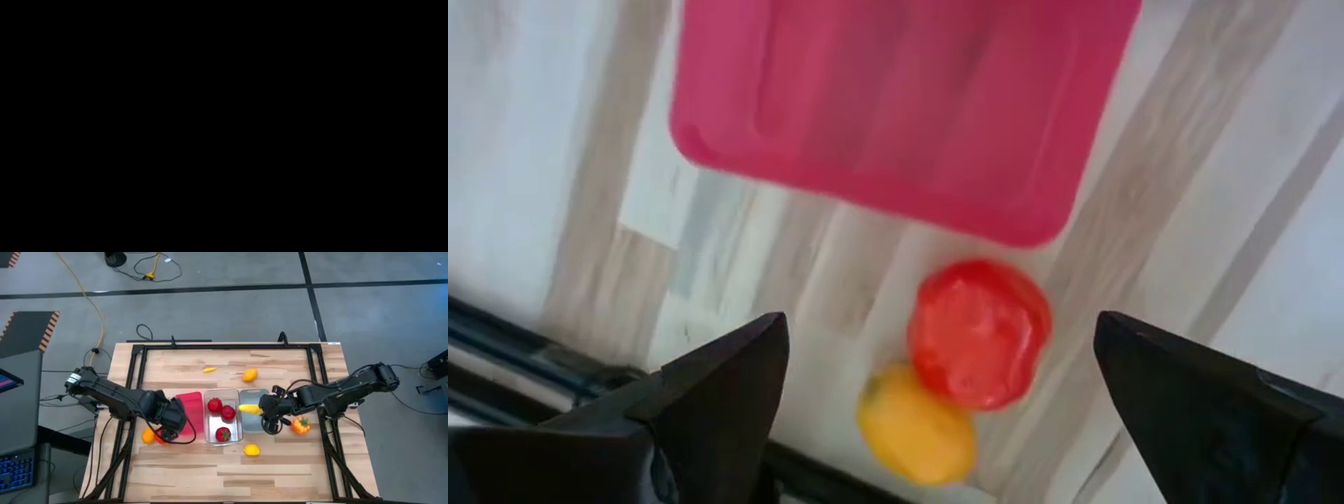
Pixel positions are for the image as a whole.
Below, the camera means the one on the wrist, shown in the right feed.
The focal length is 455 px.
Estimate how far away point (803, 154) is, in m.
0.274
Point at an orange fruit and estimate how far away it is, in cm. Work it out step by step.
Pixel: (918, 423)
Endpoints: (865, 388), (968, 472)
Span in the image = sqrt((968 - 865)^2 + (472 - 388)^2) = 133 px
Physical span: about 7.8 cm
Distance from the camera = focal length * physical span / span in the image = 455 * 7.8 / 133 = 26.7 cm
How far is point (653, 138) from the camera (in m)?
0.282
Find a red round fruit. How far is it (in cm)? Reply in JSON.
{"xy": [980, 333], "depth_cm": 23.3}
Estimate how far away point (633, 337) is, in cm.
32.2
